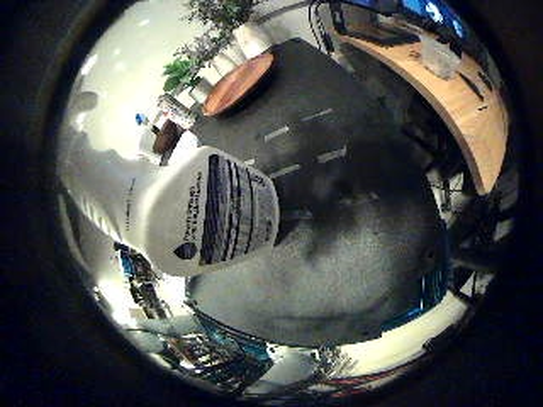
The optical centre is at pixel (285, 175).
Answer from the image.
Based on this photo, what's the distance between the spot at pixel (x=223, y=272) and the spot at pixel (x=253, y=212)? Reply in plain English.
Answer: approx 16.5 cm
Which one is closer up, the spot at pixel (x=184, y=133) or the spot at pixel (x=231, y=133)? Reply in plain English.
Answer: The spot at pixel (x=231, y=133) is closest.
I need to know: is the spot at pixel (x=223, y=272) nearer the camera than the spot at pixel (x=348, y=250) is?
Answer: No
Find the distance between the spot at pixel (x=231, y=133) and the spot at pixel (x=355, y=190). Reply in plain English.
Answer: About 27.2 cm.
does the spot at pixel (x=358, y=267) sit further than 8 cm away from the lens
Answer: Yes
